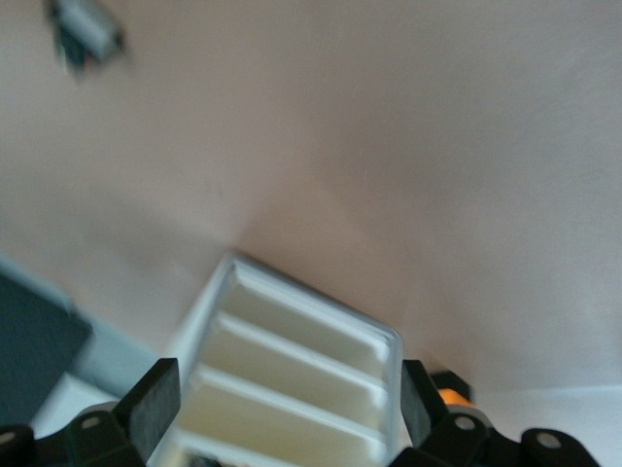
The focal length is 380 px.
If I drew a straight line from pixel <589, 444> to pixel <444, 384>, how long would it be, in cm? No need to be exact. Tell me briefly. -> Close to 36 centimetres.
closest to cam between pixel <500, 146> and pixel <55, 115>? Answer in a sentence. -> It looks like pixel <500, 146> is nearer.
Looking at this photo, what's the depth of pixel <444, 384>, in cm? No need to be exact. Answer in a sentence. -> I'd say 62 centimetres.
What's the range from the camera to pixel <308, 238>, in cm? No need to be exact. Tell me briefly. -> About 46 centimetres from the camera.
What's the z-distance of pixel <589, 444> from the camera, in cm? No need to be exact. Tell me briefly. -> Maybe 72 centimetres.
